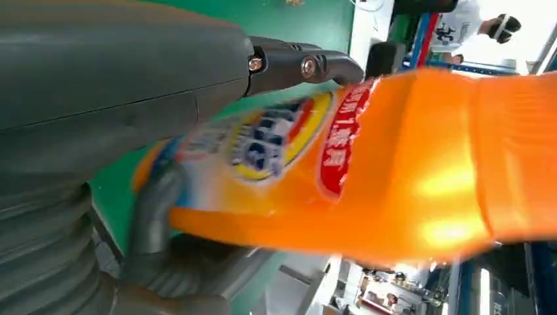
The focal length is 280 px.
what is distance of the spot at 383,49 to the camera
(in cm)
102.3 centimetres
